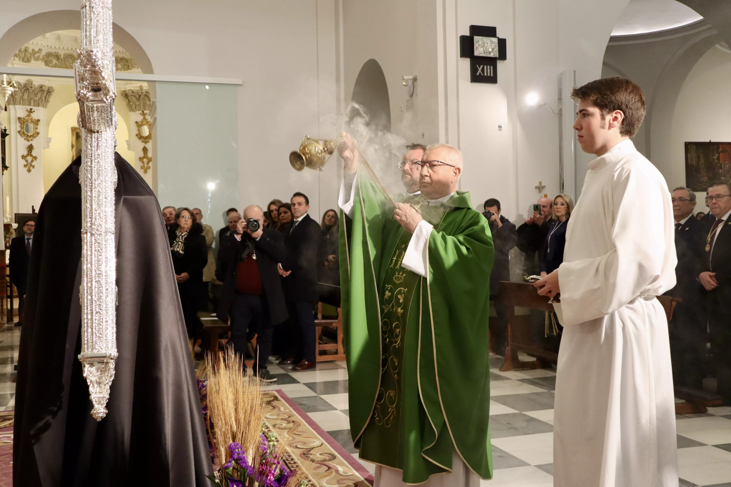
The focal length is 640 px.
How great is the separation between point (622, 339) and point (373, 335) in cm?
111

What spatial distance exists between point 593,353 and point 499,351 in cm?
537

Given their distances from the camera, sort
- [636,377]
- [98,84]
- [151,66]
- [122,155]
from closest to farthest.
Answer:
1. [98,84]
2. [636,377]
3. [151,66]
4. [122,155]

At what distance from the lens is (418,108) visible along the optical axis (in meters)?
8.32

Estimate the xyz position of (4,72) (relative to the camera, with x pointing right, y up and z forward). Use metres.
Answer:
(-5.32, 2.52, 9.46)

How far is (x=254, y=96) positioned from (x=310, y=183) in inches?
66.9

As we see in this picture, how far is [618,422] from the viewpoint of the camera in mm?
2209

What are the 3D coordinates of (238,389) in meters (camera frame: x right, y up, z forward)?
(-0.63, -0.72, 3.18)

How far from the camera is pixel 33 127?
16.1 metres

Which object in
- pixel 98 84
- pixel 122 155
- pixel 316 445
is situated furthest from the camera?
pixel 122 155

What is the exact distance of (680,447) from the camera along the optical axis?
4246 mm

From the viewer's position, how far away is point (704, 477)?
368cm

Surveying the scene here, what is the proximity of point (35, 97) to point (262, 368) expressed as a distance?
42.2 ft

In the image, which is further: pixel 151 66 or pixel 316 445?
pixel 151 66

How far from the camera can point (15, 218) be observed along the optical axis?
1456 cm

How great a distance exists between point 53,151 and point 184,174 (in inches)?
358

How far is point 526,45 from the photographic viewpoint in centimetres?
783

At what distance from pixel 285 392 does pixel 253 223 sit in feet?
5.49

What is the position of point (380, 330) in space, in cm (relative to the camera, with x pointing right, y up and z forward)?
(7, -40, 295)

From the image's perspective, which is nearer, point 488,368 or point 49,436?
point 49,436

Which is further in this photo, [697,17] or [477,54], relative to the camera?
[697,17]

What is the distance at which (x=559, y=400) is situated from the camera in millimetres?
2434

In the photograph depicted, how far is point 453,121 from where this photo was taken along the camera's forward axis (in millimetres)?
7676
